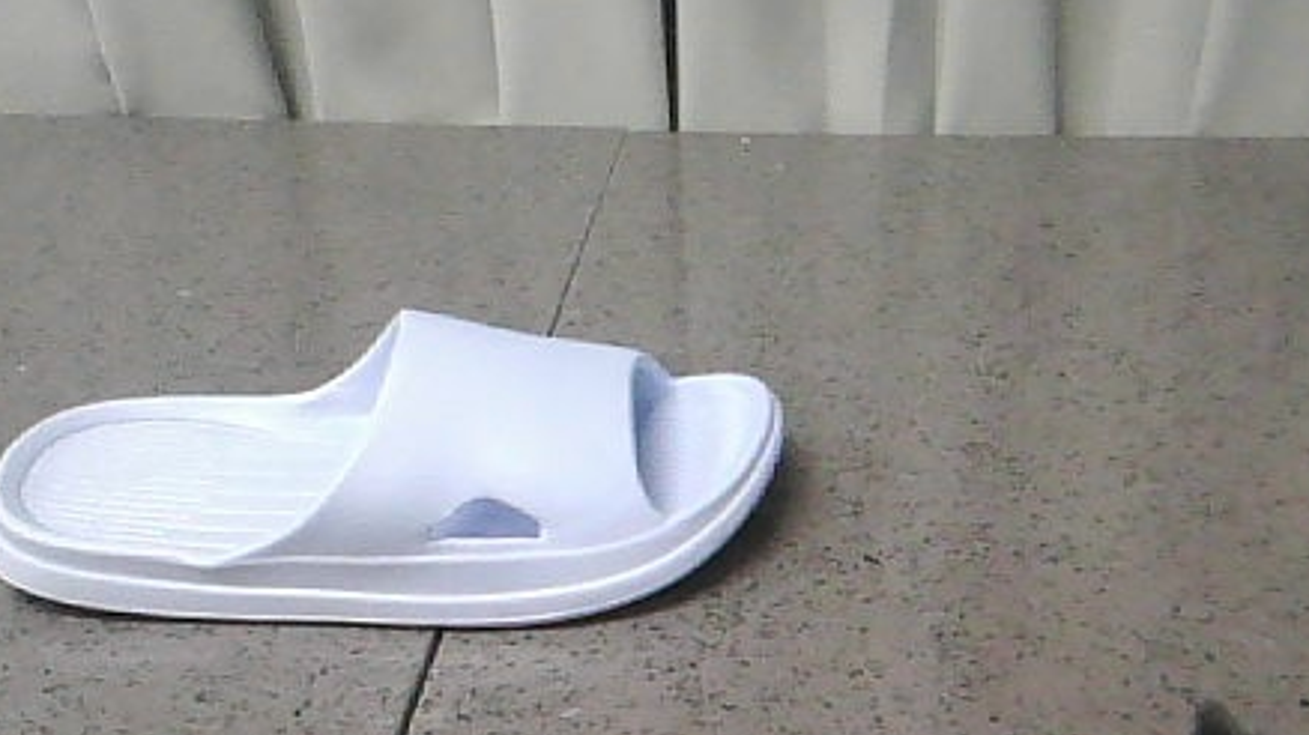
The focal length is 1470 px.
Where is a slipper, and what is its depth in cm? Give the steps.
Location: (482, 473)
Opposite edges: (3, 456), (768, 479)
Size in the image = √((768 − 3)² + (479 − 456)²) = 765 px
True size ≈ 22.9 cm
Depth = focal length × true size ÷ size in the image = 1470 × 22.9 ÷ 765 = 44.0 cm
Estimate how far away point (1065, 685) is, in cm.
40.0
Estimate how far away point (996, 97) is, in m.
0.733
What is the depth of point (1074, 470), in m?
0.488
